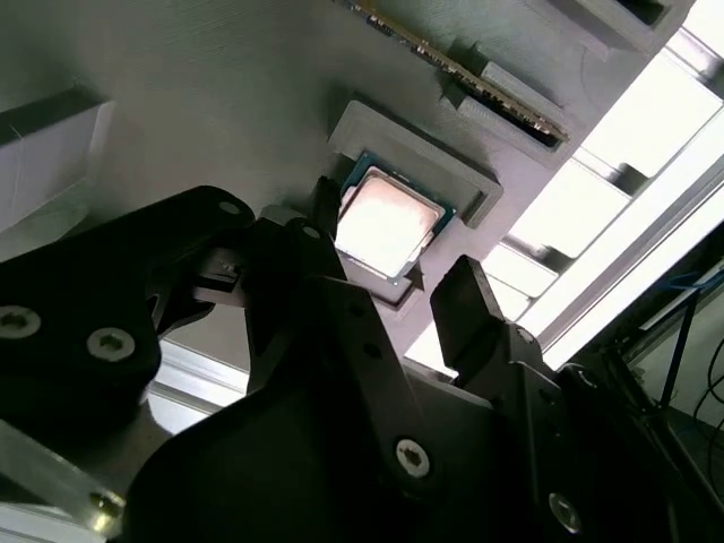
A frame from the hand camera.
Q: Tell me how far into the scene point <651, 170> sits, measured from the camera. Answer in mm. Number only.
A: 162
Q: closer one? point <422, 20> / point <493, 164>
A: point <422, 20>
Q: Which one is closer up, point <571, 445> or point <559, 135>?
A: point <571, 445>
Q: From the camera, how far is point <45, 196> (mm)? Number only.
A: 138
